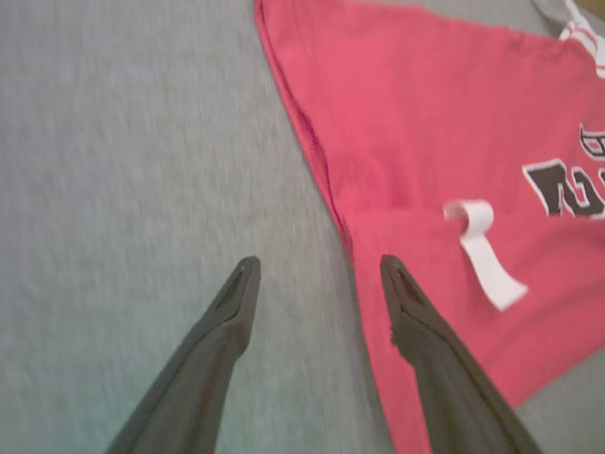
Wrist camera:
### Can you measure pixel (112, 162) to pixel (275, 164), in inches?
~2.4 inches

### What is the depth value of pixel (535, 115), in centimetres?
~20.7 centimetres

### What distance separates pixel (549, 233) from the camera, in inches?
~6.7 inches

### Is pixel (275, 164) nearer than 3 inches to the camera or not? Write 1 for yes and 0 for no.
0

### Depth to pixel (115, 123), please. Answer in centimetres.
~11.7 centimetres

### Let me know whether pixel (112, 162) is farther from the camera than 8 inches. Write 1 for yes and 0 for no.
0

